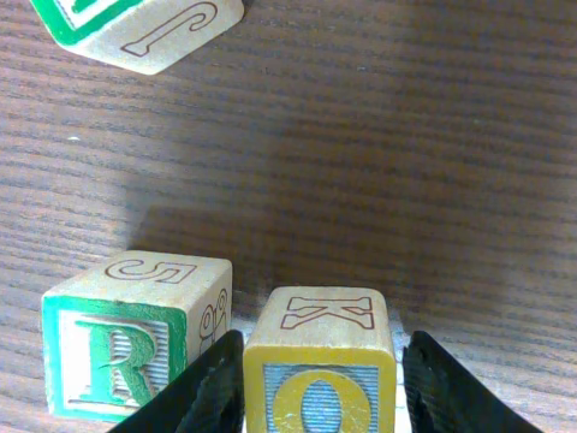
Depth reading at the surface at [362, 128]? Measure in millimetres. Tell me briefly.
=> That's 94 mm.
Depth reading at the surface at [257, 290]? Measure in millimetres. Tell me briefly.
=> That's 107 mm.
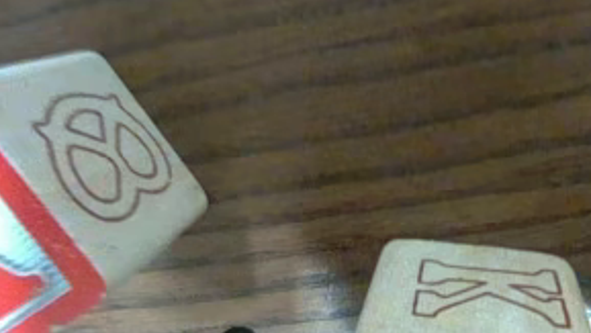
Depth reading at the surface at [575, 137]? Measure in millimetres. Tell me briefly.
=> That's 93 mm.
Depth reading at the surface at [142, 99]? Measure in millimetres. Tell me briefly.
=> That's 109 mm.
